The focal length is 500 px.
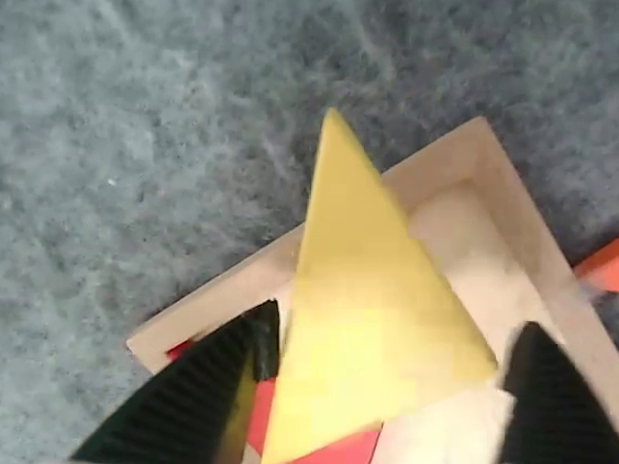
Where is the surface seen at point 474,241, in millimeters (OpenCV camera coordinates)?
(44, 2, 133)

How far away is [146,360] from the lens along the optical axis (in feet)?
0.522

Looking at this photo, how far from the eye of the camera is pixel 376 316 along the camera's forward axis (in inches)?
4.18

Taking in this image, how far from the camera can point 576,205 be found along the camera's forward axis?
0.134 meters

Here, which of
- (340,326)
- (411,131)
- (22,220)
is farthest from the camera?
(22,220)

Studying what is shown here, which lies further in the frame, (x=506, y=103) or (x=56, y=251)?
(x=56, y=251)

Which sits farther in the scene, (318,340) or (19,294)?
(19,294)

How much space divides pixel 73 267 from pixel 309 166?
0.269ft

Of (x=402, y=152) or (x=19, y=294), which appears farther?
(x=19, y=294)

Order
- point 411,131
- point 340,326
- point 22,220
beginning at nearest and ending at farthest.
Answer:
point 340,326
point 411,131
point 22,220

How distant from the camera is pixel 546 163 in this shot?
0.130 metres

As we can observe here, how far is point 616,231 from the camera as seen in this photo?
13.5 centimetres

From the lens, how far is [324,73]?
0.125m

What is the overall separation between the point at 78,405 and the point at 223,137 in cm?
11.9

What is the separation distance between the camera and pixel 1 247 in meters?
0.156

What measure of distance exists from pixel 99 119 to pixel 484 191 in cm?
10.3

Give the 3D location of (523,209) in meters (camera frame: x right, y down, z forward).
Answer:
(0.054, -0.006, 0.128)

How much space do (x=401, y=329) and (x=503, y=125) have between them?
5.9 cm

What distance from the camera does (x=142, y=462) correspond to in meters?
0.078

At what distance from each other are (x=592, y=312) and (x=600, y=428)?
0.062 meters

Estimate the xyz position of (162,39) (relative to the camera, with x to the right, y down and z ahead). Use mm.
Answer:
(-37, -48, 125)

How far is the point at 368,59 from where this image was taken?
123mm

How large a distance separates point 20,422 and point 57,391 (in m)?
0.028
